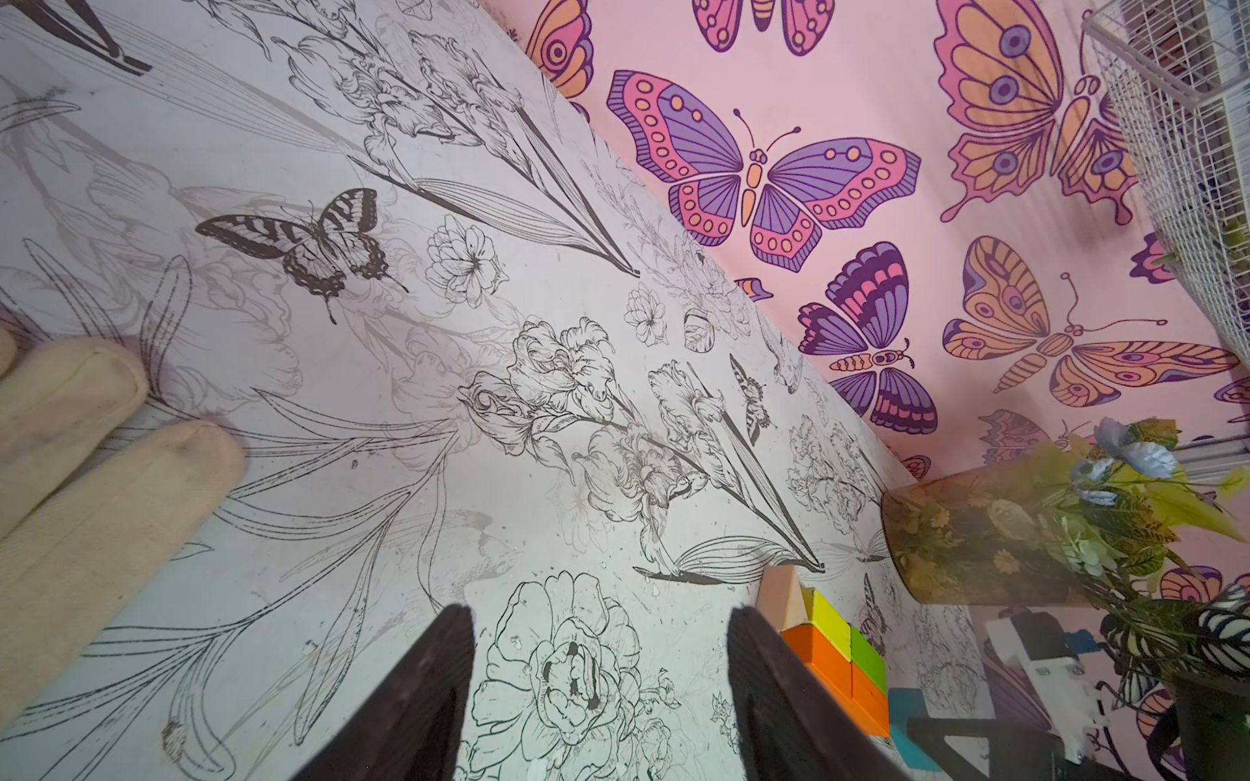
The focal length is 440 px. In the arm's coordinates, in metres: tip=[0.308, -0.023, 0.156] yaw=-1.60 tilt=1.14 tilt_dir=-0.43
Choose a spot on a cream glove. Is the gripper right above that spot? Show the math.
Cream glove: pixel (88, 541)
Going straight down, the gripper lands at: (390, 643)
Error right in the picture ≈ -0.103 m
Error up in the picture ≈ 0.025 m
Picture right, in the arm's axes = (cos(yaw), sin(yaw)) = (cos(-1.60), sin(-1.60)) = (-0.029, -1.000)
Picture up, in the arm's axes = (-sin(yaw), cos(yaw)) = (1.000, -0.029)
Move = error right × picture right + error up × picture up = -0.103 × (-0.029, -1.000) + 0.025 × (1.000, -0.029) = (0.028, 0.102) m
New position = tip + move = (0.308, -0.023) + (0.028, 0.102) = (0.336, 0.079) m
Distance to move = √(0.028² + 0.102²) = 0.106 m
Lined up (within 0.02 m)? 0.106 ≥ 0.02, so no
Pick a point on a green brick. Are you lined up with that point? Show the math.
Green brick: pixel (866, 657)
Going straight down, the gripper lands at: (390, 643)
Error right in the picture ≈ 0.395 m
Error up in the picture ≈ -0.007 m
Picture right, in the arm's axes = (cos(yaw), sin(yaw)) = (cos(-1.60), sin(-1.60)) = (-0.029, -1.000)
Picture up, in the arm's axes = (-sin(yaw), cos(yaw)) = (1.000, -0.029)
Move = error right × picture right + error up × picture up = 0.395 × (-0.029, -1.000) + (-0.007) × (1.000, -0.029) = (-0.018, -0.395) m
New position = tip + move = (0.308, -0.023) + (-0.018, -0.395) = (0.290, -0.418) m
Distance to move = √((-0.018)² + (-0.395)²) = 0.395 m
Lined up (within 0.02 m)? 0.395 ≥ 0.02, so no
